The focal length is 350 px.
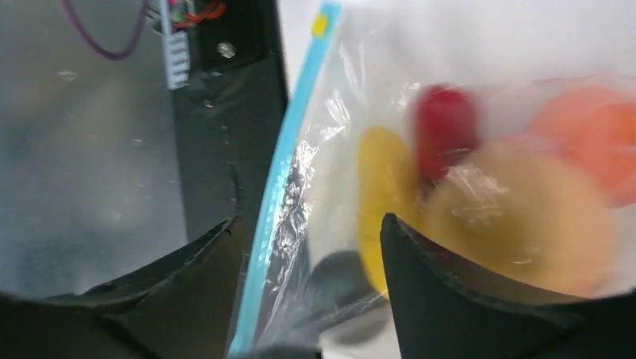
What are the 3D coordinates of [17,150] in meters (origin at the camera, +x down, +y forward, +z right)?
(-0.039, 0.456, -0.401)

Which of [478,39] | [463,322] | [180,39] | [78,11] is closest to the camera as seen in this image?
[463,322]

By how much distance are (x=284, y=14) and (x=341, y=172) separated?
16.0 centimetres

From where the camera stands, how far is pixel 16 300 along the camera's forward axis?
0.04 m

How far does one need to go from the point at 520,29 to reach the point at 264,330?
0.33 meters

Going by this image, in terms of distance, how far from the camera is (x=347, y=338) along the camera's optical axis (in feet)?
1.00

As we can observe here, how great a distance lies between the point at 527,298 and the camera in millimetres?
64

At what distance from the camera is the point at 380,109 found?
0.30 metres

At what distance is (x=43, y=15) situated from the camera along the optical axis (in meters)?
0.44

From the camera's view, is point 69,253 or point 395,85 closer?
point 395,85

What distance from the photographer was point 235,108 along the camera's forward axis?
342 millimetres

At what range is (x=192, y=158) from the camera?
14.14 inches

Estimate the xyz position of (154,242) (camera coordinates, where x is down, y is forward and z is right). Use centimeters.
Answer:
(6.9, 37.7, -17.9)

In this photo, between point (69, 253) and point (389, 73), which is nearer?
point (389, 73)

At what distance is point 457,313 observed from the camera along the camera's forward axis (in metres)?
0.07

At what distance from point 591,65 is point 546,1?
57mm

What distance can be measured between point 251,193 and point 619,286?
11.69 inches
